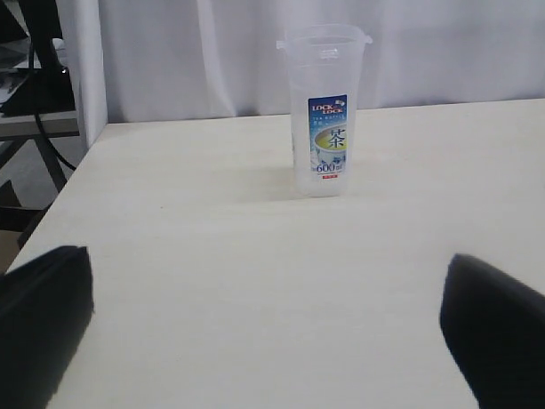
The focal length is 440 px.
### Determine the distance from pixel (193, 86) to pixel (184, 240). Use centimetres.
Straight line: 29.8 cm.

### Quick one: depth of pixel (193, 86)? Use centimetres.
About 64.6 cm from the camera.

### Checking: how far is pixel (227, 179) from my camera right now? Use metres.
0.529 m from the camera.

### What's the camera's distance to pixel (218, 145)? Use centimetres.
Roughly 60.2 cm from the viewpoint.

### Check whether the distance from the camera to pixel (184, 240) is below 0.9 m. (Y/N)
Y

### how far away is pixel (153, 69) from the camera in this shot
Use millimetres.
629 mm or so.

